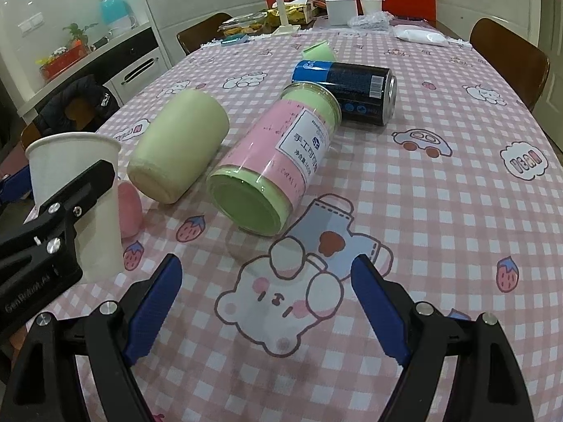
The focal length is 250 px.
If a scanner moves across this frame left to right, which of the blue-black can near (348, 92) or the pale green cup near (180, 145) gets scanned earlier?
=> The pale green cup.
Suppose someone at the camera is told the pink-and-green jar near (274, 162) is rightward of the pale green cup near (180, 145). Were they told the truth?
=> Yes.
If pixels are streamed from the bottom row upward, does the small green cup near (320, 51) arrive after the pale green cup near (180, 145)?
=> Yes.
